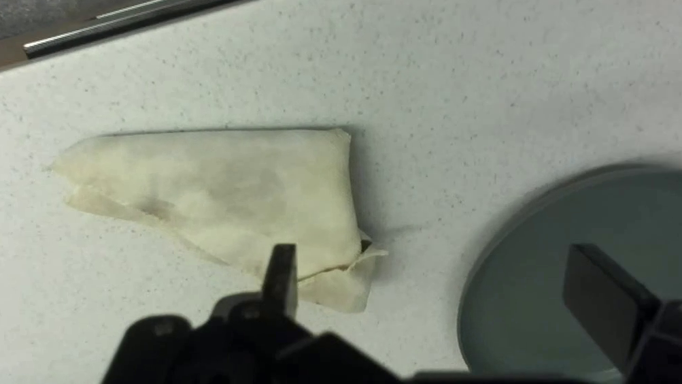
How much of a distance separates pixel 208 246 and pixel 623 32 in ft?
1.032

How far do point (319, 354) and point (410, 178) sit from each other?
28.4cm

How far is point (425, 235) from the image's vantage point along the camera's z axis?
1.294 feet

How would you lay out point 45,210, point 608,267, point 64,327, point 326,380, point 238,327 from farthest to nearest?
1. point 64,327
2. point 45,210
3. point 608,267
4. point 238,327
5. point 326,380

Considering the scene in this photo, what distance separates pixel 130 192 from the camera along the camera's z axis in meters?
0.330

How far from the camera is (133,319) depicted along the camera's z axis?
422 millimetres

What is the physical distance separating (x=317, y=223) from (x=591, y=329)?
8.99 inches

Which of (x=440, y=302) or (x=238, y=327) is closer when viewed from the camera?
(x=238, y=327)

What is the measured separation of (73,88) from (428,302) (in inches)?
12.48

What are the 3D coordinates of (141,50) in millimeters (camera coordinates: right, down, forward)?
(-127, -90, 316)

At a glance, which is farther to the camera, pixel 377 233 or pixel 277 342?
pixel 377 233

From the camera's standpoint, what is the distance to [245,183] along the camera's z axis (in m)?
0.340

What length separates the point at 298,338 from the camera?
102mm

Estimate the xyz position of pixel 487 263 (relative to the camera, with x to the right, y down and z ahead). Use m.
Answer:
(0.116, 0.056, 0.396)

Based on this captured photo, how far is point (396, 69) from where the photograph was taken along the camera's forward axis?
1.075 feet

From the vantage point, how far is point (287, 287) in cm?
13.0

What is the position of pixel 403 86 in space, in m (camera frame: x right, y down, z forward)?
(0.041, -0.070, 0.334)

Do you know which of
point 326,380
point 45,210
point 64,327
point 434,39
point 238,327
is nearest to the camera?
point 326,380

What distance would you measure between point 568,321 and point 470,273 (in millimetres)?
109

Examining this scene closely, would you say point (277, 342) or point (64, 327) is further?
point (64, 327)

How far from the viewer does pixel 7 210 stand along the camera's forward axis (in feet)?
1.196

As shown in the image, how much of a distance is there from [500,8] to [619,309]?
0.234m

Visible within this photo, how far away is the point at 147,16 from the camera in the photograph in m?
0.324
